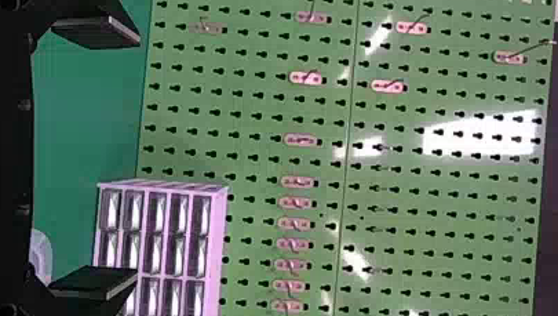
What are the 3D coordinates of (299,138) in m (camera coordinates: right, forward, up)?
(0.050, 0.717, 0.046)

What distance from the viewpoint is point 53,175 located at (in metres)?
0.444

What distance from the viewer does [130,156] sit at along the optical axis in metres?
0.672

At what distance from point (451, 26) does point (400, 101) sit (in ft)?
0.747

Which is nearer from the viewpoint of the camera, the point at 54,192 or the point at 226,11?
the point at 54,192

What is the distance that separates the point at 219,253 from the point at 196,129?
0.962 feet

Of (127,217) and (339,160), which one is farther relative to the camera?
(339,160)

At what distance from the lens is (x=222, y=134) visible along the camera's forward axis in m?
0.713

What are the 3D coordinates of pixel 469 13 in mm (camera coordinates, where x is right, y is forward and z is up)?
(475, 730, 361)

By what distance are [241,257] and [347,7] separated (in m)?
0.658

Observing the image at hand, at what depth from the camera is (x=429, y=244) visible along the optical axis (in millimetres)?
725

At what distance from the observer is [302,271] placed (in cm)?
71.7

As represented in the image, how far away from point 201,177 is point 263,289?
1.006ft

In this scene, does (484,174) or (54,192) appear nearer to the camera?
(54,192)

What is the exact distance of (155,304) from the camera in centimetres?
55.3

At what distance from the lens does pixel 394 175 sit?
2.371ft

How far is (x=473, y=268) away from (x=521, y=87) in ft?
1.528

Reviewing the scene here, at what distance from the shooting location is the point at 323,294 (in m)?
0.718

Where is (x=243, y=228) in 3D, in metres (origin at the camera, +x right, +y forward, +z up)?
(-0.086, 0.714, -0.168)

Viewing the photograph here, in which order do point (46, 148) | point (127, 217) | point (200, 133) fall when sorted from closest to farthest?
point (46, 148) → point (127, 217) → point (200, 133)

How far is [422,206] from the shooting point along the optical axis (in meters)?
0.725

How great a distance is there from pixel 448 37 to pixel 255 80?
489mm

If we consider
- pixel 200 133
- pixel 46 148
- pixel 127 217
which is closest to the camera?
pixel 46 148
